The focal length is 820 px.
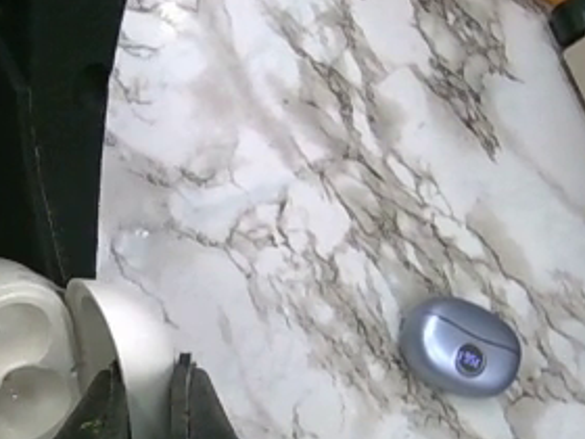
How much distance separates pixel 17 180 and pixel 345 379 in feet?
1.035

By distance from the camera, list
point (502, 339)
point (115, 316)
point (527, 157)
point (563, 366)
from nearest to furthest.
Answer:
point (115, 316) → point (502, 339) → point (563, 366) → point (527, 157)

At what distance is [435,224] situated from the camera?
0.475 m

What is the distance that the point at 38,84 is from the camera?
12.6 centimetres

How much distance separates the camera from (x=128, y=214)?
0.418 m

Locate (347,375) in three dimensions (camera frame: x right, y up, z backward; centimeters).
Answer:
(2.8, -8.2, -43.2)

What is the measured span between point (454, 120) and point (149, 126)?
0.181 m

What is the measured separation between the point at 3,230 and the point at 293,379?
287mm

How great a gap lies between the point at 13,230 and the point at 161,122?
0.297m

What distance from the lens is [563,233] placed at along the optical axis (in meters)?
0.501

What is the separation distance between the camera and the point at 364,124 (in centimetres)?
48.0

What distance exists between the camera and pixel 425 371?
16.84 inches

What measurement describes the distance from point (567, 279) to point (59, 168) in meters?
0.410

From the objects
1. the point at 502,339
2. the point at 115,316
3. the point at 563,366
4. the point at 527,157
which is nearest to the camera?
the point at 115,316

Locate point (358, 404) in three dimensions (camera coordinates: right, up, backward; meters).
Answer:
(0.034, -0.096, -0.429)

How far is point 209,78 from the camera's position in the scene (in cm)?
45.7

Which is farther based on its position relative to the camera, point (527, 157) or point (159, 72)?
point (527, 157)

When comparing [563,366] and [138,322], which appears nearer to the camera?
[138,322]

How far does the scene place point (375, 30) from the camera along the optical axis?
1.644 feet

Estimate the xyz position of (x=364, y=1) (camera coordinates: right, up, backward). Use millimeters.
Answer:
(41, 129, -504)

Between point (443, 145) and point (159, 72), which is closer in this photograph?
point (159, 72)

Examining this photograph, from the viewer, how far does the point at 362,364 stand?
0.436 meters

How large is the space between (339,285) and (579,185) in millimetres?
170
